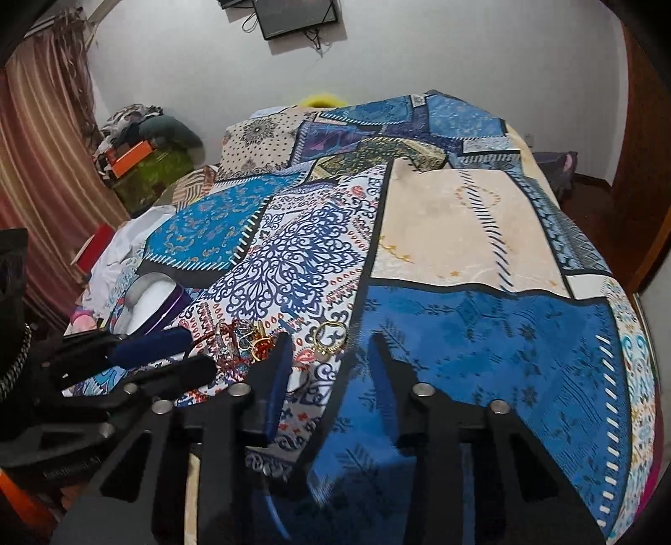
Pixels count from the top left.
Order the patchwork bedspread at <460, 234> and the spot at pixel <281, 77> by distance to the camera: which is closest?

Pretty sure it's the patchwork bedspread at <460, 234>.

